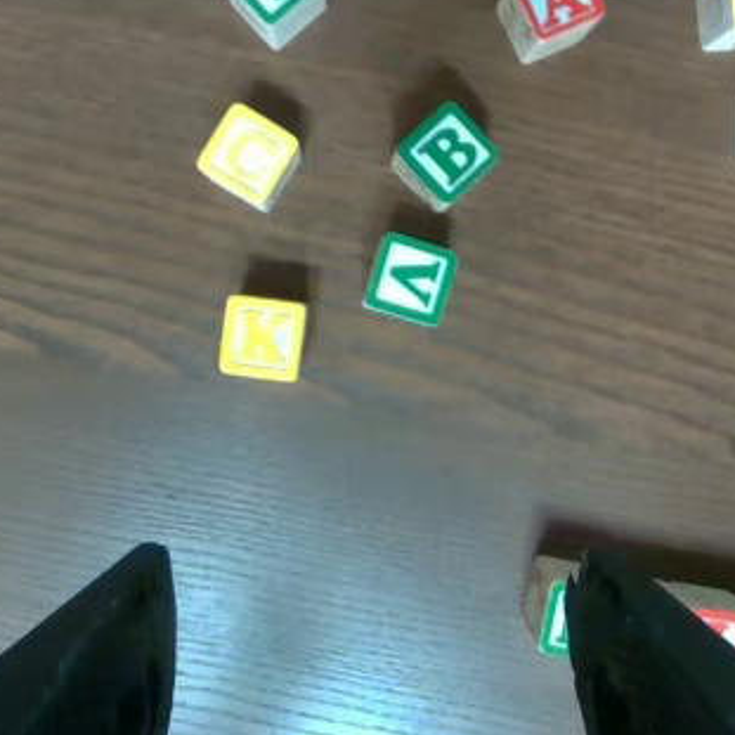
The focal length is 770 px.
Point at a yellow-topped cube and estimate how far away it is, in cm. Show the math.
Pixel: (249, 161)
Opposite edges: (215, 134), (287, 179)
Apparent span = √((287 - 215)² + (179 - 134)²) = 85 px
Physical span ≈ 3.2 cm
Depth = focal length × physical span / apparent span = 770 × 3.2 / 85 = 29.0 cm
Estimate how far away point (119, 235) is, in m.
0.323
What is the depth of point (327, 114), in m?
0.326
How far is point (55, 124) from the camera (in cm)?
32.1
